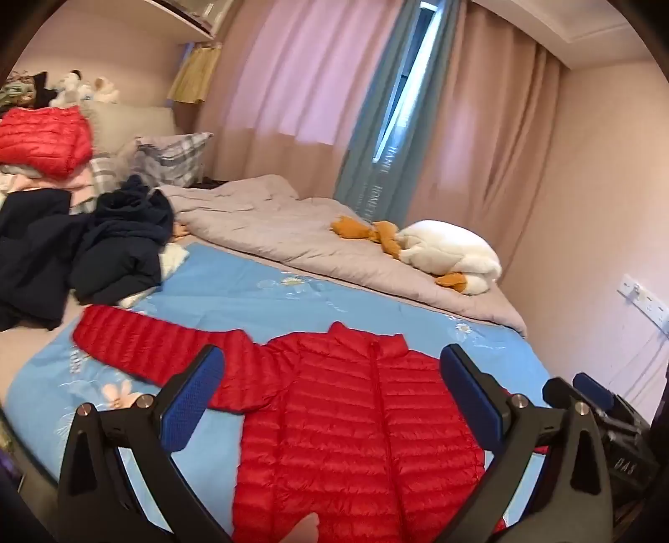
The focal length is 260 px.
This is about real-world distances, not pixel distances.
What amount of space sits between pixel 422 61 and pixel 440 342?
153.4 cm

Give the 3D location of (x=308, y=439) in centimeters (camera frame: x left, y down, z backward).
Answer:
(3.9, 23.7, -31.0)

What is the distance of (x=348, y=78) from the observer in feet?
3.933

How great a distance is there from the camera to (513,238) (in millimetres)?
1473

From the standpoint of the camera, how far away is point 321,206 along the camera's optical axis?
1379 mm

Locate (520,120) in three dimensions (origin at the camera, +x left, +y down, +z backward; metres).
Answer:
(-1.201, -0.997, -1.117)

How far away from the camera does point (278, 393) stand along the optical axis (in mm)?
380

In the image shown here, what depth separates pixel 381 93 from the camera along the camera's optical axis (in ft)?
3.861

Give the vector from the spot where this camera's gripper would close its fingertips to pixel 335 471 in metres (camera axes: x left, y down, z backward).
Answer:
(0.001, 0.232, -0.139)

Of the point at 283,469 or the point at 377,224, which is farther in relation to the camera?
the point at 377,224

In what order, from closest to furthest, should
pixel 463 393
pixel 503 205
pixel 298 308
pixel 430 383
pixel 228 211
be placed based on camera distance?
pixel 463 393, pixel 430 383, pixel 298 308, pixel 228 211, pixel 503 205

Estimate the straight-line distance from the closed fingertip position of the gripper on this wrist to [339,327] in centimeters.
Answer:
44.3

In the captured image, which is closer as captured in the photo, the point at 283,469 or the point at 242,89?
the point at 283,469

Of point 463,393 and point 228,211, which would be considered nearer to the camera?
point 463,393

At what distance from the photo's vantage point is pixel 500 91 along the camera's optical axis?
1064mm

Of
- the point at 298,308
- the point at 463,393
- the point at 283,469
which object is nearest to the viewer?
the point at 463,393

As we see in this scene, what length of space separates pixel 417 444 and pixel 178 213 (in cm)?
97.4

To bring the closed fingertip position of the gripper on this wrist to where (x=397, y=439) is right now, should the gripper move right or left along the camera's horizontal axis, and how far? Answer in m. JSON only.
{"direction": "right", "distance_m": 0.101}

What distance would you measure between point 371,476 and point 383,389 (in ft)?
0.648

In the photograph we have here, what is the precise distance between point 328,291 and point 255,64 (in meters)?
1.480

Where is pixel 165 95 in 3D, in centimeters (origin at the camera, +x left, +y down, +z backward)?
(109.1, -114.5, -106.4)

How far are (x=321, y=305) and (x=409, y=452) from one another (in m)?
0.448

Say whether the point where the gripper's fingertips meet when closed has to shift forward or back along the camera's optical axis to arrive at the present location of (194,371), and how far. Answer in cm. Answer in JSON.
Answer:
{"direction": "back", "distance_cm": 5.0}

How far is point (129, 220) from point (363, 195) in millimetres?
1270

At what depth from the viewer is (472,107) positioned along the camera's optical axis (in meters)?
1.159

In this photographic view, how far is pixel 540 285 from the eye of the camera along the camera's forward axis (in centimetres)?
120.4

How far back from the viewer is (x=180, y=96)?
106.9cm
